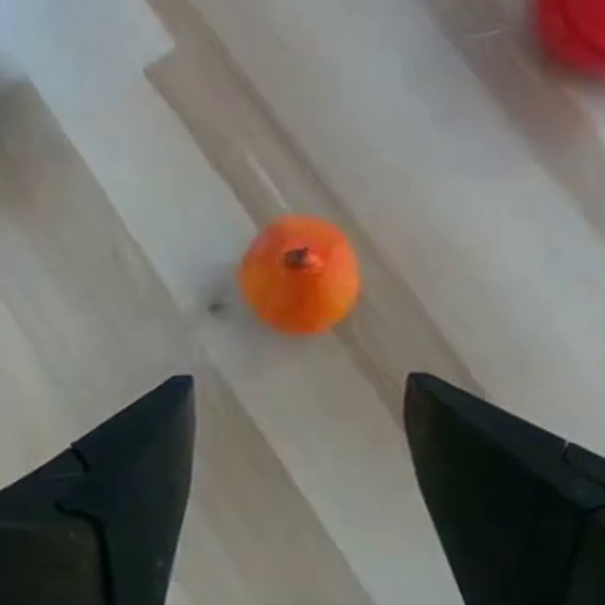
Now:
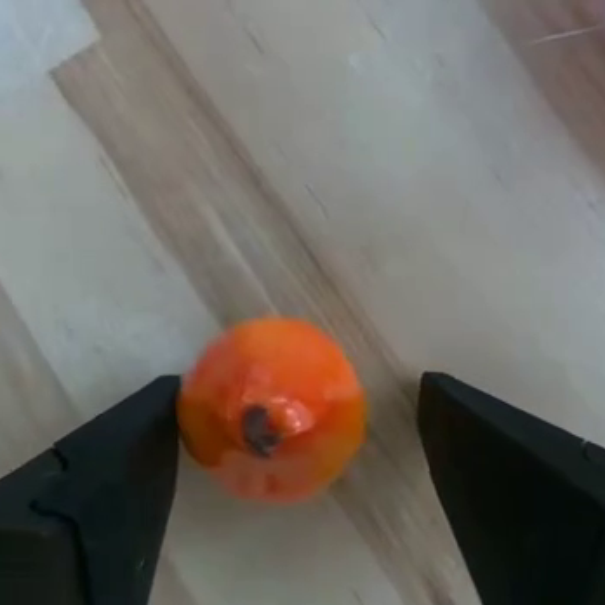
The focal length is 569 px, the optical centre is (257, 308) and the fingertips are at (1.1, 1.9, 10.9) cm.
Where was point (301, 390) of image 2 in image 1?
[318, 249]
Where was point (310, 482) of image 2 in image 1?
[323, 315]
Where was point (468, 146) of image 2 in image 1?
[428, 114]
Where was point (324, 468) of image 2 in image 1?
[331, 305]
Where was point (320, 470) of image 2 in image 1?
[328, 306]
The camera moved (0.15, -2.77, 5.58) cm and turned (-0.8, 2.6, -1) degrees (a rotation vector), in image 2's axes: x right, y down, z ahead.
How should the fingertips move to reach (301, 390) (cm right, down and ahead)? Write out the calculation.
Same point in image 1: (318, 249)
Lens distortion: small
With the camera's turn undone = (318, 249) rotated by (0.8, -2.6, 1) degrees = (293, 242)
Shift in y = 242 - 390 = -148 px
Pixels from centre = 242 - 308 = -66 px
Depth = (focal length * move down - pixels from centre * move ahead) / shift = (569 * (-2.77) - (-66) * 5.58) / (-148) = (-1576.13 - (-368.28)) / (-148) = -1207.85 / (-148) = 8.2 cm
Right of the camera = (x - centre x) * depth / focal length = (301 - 257) * 8.2 / 569 = 0.6 cm
Down from the camera = (y - centre y) * depth / focal length = (390 - 308) * 8.2 / 569 = 1.2 cm
Offset = (right, down, depth) - fingertips = (0.6, 1.2, 8.2) - (1.1, 1.9, 10.9) = (-0.5, -0.7, -2.7) cm
Between the fingers? maybe
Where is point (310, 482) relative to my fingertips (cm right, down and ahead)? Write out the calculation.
Same point in image 1: (323, 315)
Lens distortion: small
With the camera's turn undone = (323, 315) rotated by (0.8, -2.6, 1) degrees = (297, 308)
Shift in y = 308 - 482 = -174 px
Pixels from centre = 308 - 308 = 0 px
Depth = (focal length * move down - pixels from centre * move ahead) / shift = (569 * (-2.77) - 0 * 5.58) / (-174) = (-1576.13 - 0) / (-174) = -1576.13 / (-174) = 9.1 cm
Right of the camera = (x - centre x) * depth / focal length = (310 - 257) * 9.1 / 569 = 0.8 cm
Down from the camera = (y - centre y) * depth / focal length = (482 - 308) * 9.1 / 569 = 2.8 cm
Offset = (right, down, depth) - fingertips = (0.8, 2.8, 9.1) - (1.1, 1.9, 10.9) = (-0.3, 0.9, -1.8) cm
Between the fingers? yes
